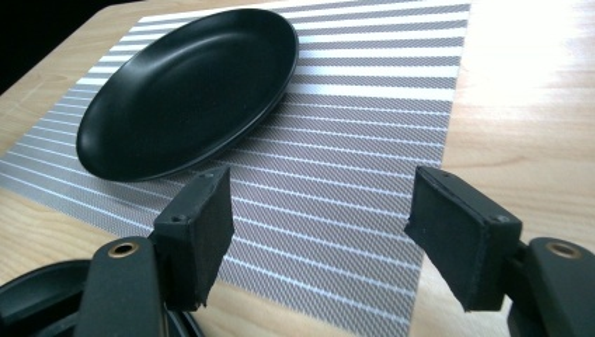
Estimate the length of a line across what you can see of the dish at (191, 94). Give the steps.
True size ≈ 20.3 cm
Edge pixels: (80, 159), (295, 34)
Size in pixels = √((295 - 80)² + (159 - 34)²) = 249 px
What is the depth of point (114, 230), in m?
0.226
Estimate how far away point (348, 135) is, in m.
0.209
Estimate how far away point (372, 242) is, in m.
0.162
